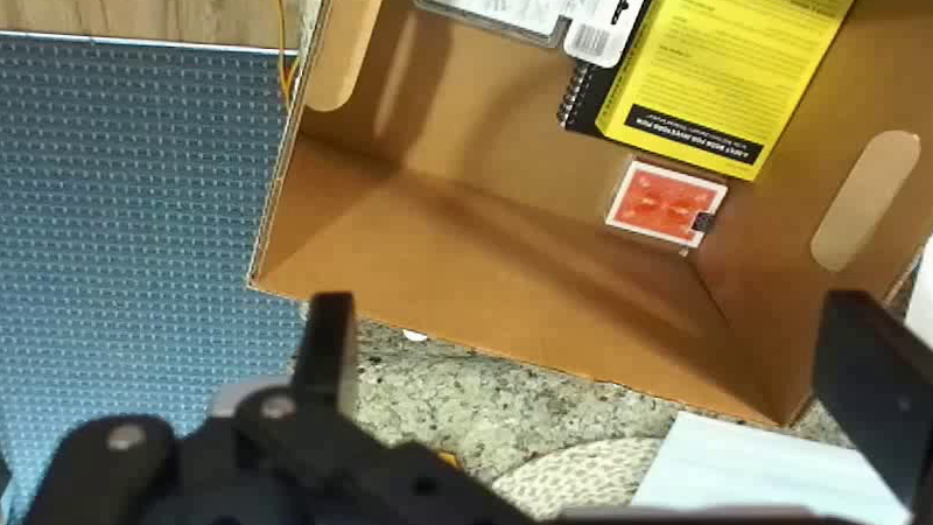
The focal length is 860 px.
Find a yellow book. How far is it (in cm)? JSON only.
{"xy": [741, 22], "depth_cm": 66.7}
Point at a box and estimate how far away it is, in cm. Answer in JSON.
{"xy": [498, 286], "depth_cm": 63.3}
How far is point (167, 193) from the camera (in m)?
1.702
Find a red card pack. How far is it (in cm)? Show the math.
Pixel: (666, 204)
Edge pixels: (617, 191), (713, 218)
Span in the image = √((713 - 617)² + (218 - 191)²) = 100 px
True span ≈ 9.3 cm
Distance = focal length × true span / span in the image = 860 × 9.3 / 100 = 80.0 cm
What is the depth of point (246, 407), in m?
0.114
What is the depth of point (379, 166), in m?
0.748
